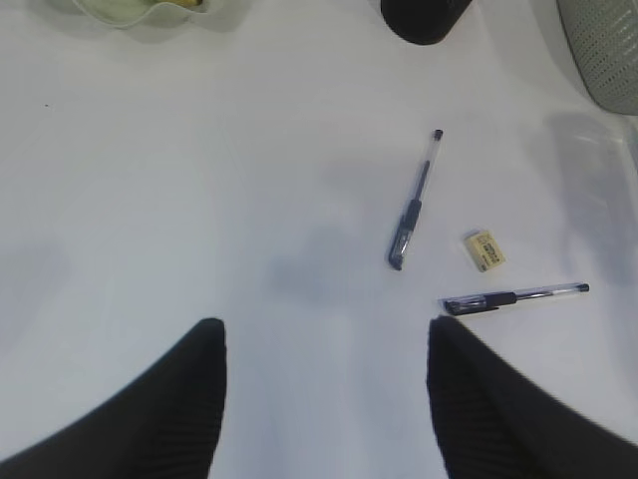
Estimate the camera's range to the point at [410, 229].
I'd say 421 millimeters.
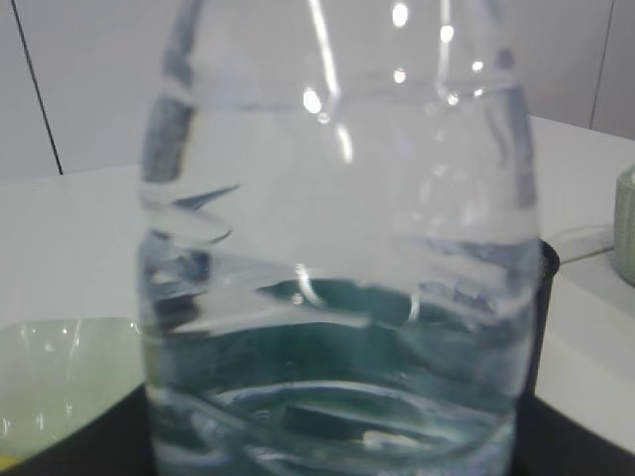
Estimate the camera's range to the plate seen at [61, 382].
I'd say 329 millimeters.
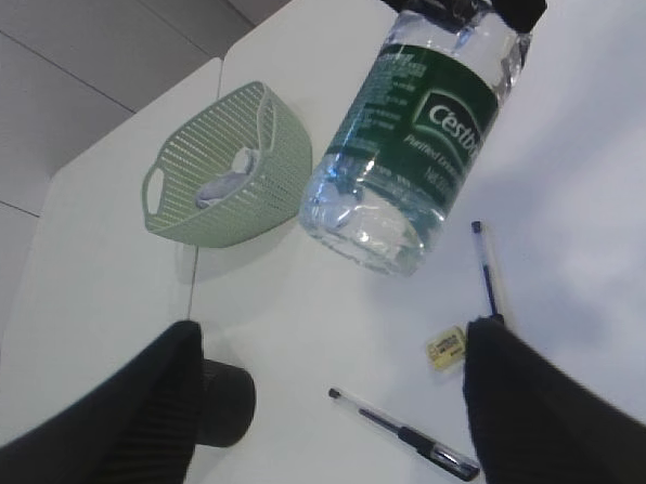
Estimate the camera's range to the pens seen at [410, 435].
I'd say 419 millimeters.
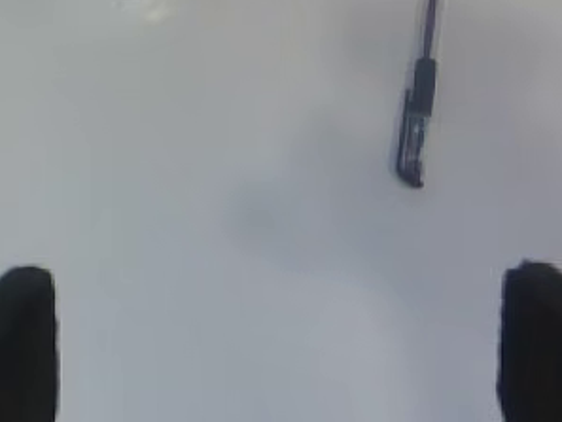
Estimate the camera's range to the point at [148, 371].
I'd say 383 millimeters.
